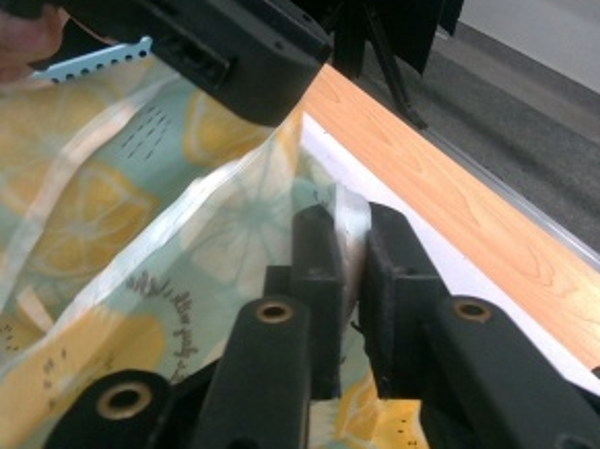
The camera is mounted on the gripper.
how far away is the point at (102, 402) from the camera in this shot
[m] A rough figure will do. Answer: Approximately 0.05 m.
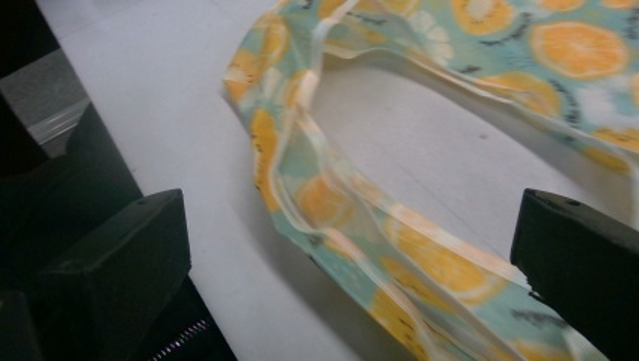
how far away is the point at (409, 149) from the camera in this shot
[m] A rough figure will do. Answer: Approximately 0.17 m.
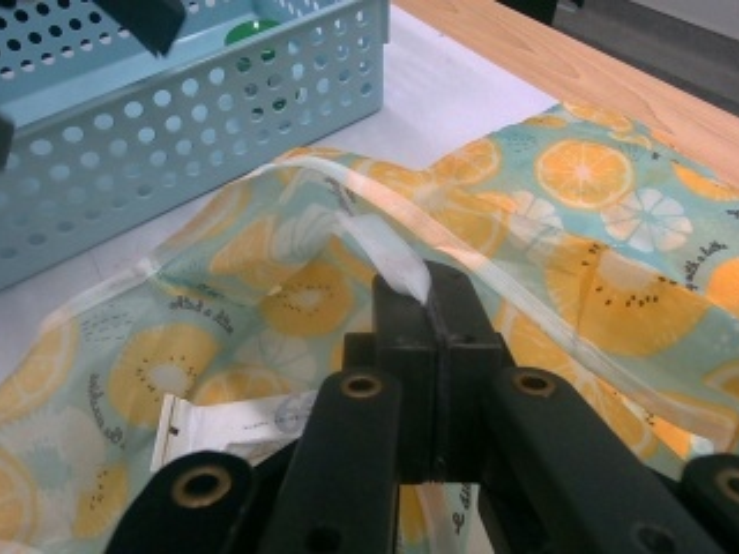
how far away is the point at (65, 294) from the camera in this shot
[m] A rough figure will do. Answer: Approximately 0.27 m.
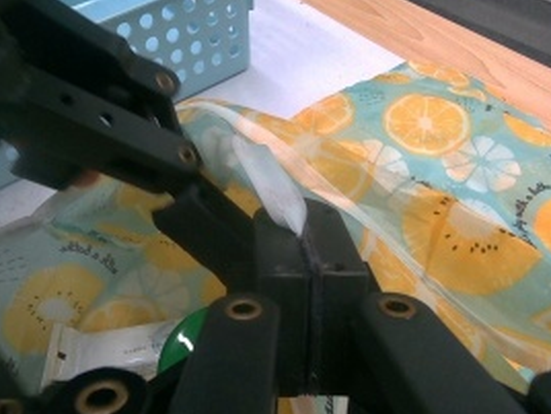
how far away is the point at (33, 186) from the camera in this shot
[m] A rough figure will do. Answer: Approximately 0.28 m.
